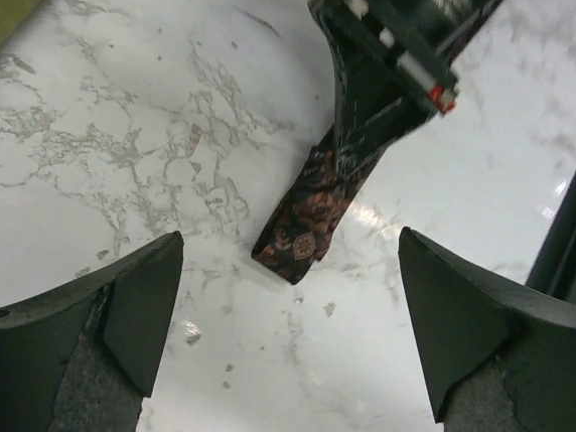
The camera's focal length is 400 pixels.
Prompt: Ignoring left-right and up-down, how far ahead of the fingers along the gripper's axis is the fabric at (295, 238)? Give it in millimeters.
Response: 76 mm forward.

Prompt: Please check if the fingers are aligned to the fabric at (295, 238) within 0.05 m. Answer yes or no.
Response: No

